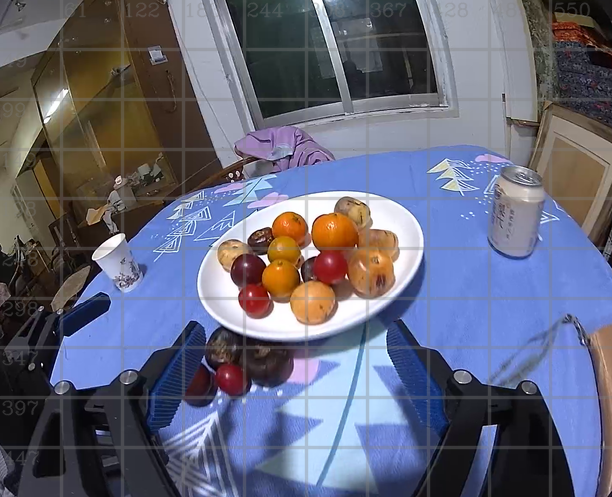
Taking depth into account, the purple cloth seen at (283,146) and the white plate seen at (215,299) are 95cm apart.
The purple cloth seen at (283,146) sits 107cm from the camera.
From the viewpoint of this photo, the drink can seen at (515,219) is 21cm away.
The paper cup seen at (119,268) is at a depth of 34cm.
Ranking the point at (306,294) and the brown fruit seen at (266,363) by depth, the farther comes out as the point at (306,294).
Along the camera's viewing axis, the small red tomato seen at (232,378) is 18cm out.
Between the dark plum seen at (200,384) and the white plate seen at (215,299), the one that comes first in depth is the dark plum.
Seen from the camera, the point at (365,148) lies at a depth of 129cm.
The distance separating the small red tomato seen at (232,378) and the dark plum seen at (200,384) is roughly 3cm.
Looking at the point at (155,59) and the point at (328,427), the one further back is the point at (155,59).
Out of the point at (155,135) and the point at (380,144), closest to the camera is the point at (155,135).
